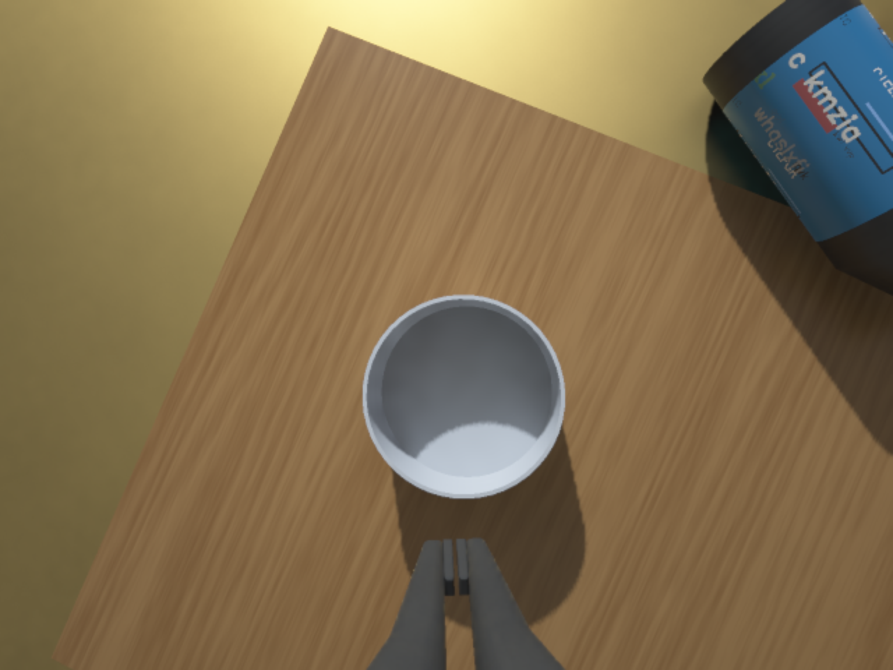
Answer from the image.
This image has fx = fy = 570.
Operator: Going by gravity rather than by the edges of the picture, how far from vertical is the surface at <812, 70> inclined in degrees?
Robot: 63 deg
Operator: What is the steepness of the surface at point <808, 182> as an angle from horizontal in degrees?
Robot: 72 deg
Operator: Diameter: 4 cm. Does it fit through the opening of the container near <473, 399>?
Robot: Yes
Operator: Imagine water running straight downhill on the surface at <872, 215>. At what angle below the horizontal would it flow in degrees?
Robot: 49 deg
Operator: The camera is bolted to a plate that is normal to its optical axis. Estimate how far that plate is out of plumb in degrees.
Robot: 85 deg
